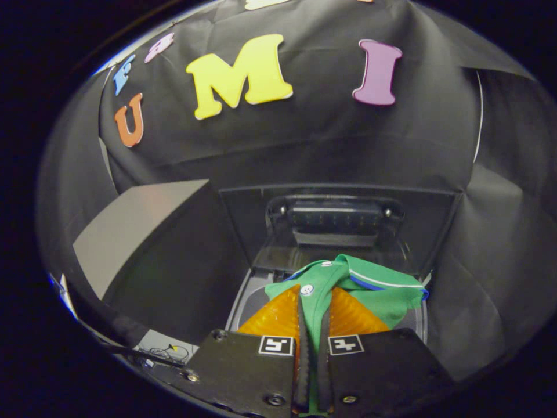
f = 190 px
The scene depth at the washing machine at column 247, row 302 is 34.3 centimetres.
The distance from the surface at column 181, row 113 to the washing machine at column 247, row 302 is 74.3 centimetres.
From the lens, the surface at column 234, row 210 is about 31.5 centimetres away.
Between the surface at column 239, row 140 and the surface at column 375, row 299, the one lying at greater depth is the surface at column 239, row 140.
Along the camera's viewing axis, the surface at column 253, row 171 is 70.1 centimetres out.
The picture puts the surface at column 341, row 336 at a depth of 6.2 centimetres.
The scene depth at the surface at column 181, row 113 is 55.4 centimetres.
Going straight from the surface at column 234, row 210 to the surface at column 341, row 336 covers 28.0 centimetres.
